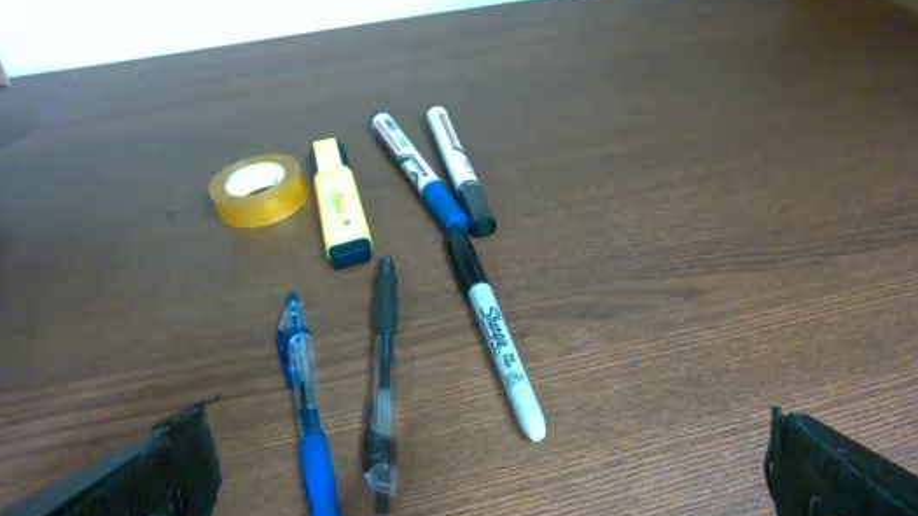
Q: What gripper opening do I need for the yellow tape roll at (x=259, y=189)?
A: Something like 0.05 m.
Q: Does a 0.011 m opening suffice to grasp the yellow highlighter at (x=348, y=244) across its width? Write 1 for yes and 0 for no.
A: 0
